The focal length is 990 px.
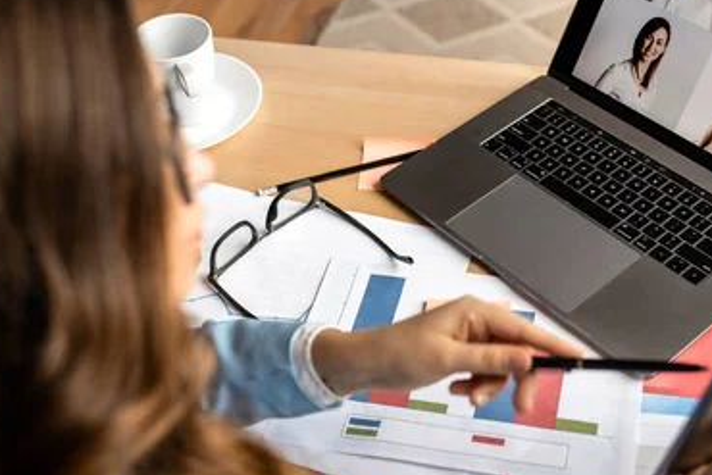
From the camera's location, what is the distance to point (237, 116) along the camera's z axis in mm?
1101

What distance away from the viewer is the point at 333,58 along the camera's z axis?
1175 mm

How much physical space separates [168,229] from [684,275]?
514 millimetres

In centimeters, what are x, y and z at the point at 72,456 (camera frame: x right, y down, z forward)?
(-14, 11, 52)

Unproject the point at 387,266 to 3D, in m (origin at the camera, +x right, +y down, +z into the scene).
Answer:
(0.03, 0.03, 0.94)

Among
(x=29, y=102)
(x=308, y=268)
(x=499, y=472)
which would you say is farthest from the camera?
(x=308, y=268)

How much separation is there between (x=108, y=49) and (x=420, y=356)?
1.26ft

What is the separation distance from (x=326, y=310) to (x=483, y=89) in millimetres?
353

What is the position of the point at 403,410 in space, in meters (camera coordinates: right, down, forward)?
(0.04, 0.14, 0.83)

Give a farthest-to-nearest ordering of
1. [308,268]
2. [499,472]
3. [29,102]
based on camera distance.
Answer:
[308,268] > [499,472] > [29,102]

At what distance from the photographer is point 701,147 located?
0.96m

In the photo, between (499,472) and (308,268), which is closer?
(499,472)

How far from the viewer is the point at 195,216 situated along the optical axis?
688 mm

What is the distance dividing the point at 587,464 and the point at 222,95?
0.59m

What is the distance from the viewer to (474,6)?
232cm

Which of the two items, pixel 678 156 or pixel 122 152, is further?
pixel 678 156

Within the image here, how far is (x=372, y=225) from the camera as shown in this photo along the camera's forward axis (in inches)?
38.7

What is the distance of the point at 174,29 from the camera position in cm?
109

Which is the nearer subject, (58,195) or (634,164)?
(58,195)

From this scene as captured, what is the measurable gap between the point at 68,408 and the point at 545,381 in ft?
1.45

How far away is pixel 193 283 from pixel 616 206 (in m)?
0.41

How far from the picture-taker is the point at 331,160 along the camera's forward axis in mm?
1054

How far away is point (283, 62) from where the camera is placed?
118cm
